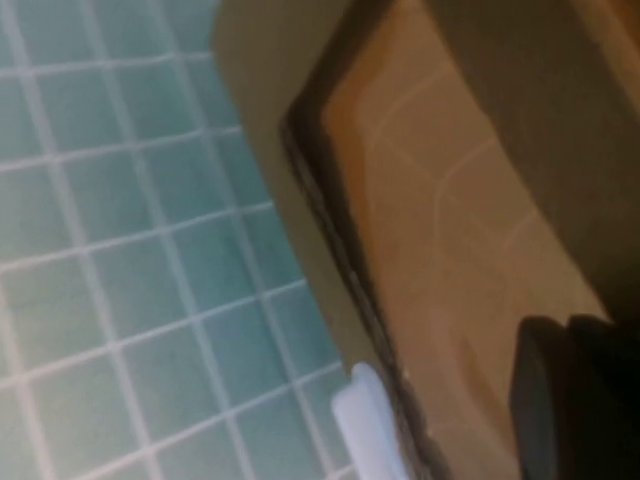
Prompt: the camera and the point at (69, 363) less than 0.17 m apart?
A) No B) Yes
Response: A

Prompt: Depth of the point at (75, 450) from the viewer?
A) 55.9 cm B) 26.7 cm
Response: B

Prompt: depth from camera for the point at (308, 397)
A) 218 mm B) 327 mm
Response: B

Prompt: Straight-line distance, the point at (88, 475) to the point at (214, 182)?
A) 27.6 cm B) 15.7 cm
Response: B

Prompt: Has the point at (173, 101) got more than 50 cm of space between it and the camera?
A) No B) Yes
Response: A

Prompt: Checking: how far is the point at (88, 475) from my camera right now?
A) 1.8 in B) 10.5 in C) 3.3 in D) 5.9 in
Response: B

